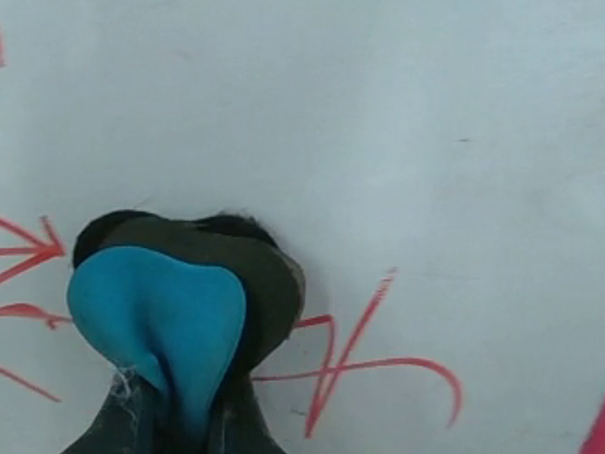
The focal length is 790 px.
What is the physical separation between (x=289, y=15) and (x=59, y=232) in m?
0.054

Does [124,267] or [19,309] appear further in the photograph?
[19,309]

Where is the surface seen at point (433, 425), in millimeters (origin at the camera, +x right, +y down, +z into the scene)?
(26, 40, 158)

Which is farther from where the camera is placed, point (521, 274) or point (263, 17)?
point (521, 274)

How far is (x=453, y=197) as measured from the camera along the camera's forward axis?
0.434 feet

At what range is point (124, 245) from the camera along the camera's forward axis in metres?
0.123

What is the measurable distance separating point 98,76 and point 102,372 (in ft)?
0.202

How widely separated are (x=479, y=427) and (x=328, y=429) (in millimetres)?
30

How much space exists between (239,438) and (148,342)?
26mm

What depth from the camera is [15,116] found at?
12.4 cm

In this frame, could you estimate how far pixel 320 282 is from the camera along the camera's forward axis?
0.140 meters

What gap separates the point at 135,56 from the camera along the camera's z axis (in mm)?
119

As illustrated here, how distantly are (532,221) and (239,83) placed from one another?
53 mm

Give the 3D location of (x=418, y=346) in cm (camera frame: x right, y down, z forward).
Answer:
(2.1, 2.2, 14.8)

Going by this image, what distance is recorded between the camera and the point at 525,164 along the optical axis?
129 millimetres

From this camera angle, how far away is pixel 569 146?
128 mm

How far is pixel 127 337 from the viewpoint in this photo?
0.397 feet

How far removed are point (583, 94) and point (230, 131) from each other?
2.09 inches

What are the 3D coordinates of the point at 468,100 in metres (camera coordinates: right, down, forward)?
(0.024, -0.019, 0.124)

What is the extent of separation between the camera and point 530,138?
0.127 metres
